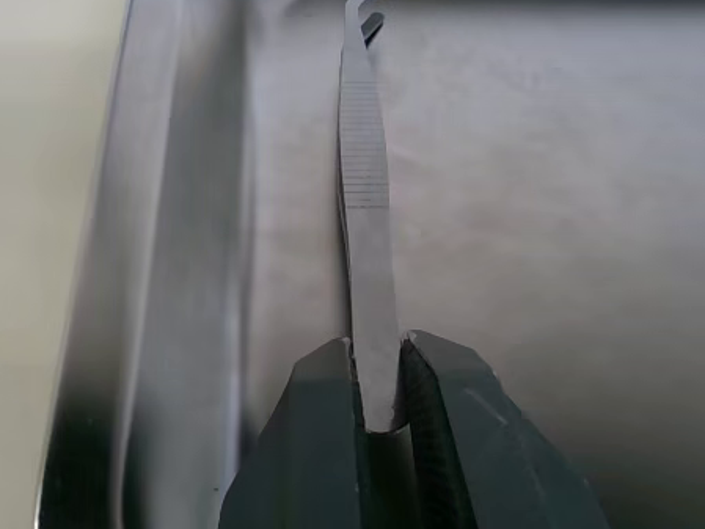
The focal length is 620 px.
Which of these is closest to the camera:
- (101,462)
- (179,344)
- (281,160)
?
(101,462)

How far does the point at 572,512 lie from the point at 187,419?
0.060 meters

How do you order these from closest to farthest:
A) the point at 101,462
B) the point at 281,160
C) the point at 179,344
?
the point at 101,462 < the point at 179,344 < the point at 281,160

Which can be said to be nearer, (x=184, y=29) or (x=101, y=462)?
(x=101, y=462)

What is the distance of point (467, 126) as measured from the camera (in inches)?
5.70

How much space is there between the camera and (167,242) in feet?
0.348

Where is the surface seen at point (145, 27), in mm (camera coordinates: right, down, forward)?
(-46, -52, 136)

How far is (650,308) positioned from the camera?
12.1 centimetres

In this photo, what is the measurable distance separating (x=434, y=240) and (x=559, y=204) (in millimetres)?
30

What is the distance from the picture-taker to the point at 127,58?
13.4 cm

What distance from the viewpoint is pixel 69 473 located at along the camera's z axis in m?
0.078

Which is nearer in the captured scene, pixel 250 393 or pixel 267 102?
pixel 250 393

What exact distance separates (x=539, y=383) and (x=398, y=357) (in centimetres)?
3.2

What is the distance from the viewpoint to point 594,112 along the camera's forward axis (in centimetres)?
15.7

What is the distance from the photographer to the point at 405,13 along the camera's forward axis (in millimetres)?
169

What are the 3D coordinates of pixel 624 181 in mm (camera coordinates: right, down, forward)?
(62, -19, 144)

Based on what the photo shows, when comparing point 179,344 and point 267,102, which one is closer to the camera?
point 179,344

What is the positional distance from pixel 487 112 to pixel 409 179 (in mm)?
29

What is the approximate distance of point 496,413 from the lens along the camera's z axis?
70mm

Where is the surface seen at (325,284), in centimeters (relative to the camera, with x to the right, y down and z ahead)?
(-0.5, 0.4, 11.7)

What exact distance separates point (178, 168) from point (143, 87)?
0.027 metres

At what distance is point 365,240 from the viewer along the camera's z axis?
0.106 metres
